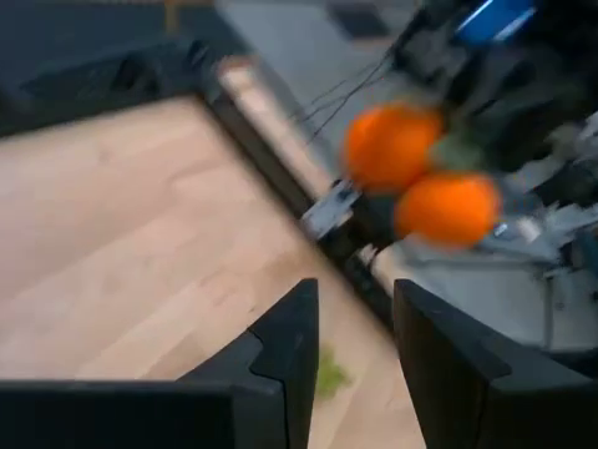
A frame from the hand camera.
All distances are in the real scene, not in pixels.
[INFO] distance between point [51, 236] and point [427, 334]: 47cm
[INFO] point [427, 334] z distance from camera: 8cm
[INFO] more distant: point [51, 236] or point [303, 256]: Point [303, 256]
